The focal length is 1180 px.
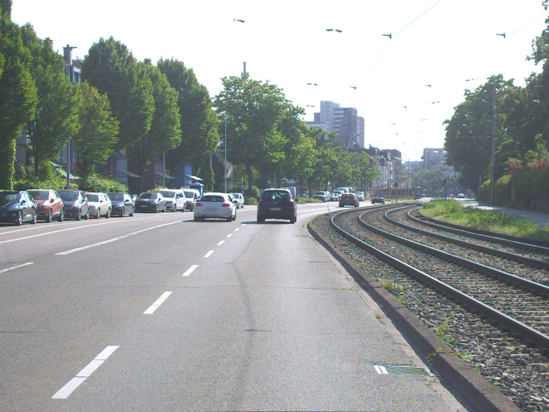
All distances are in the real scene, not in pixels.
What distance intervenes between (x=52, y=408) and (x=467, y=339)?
556 cm

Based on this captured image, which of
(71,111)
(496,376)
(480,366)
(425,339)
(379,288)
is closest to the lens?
(496,376)

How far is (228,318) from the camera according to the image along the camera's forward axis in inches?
561

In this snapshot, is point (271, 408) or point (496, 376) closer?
point (271, 408)

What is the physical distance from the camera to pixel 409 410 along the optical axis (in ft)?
27.6

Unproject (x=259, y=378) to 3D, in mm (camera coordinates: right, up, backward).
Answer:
(-124, -1406, -9663)

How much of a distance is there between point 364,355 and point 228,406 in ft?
10.4

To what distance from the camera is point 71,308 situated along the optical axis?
50.5 feet

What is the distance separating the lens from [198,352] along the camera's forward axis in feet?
37.1

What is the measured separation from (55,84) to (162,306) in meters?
56.8

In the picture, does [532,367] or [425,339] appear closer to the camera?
[532,367]

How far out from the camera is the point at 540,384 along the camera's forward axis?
976 centimetres

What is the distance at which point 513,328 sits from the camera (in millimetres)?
13649

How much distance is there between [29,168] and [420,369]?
225 feet

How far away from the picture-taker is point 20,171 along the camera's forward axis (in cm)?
6228

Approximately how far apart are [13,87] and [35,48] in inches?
113

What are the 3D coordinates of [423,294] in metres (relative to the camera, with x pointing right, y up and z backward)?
(2.29, -1.35, -18.11)

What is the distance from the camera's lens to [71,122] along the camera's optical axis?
233 feet

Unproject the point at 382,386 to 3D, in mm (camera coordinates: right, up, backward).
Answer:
(861, -1436, -9409)

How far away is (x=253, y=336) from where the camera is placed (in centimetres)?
1246

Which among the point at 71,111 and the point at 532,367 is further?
the point at 71,111

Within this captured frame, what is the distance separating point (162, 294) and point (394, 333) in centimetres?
515

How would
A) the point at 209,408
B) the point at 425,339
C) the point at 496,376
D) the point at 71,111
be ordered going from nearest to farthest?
the point at 209,408 < the point at 496,376 < the point at 425,339 < the point at 71,111
